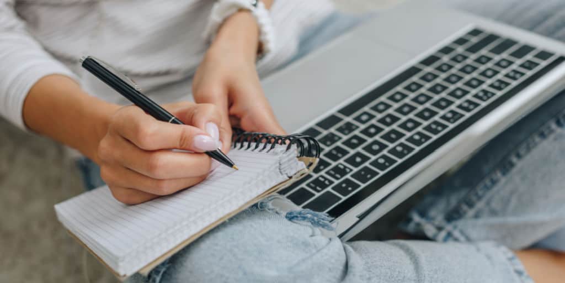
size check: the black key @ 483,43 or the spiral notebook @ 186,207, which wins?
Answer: spiral notebook
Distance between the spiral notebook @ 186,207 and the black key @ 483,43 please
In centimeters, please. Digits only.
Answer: 37.0
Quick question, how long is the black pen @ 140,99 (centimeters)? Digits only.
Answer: 13.8
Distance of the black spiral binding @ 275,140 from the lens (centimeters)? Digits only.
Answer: 54.4
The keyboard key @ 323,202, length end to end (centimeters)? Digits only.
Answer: 2.7
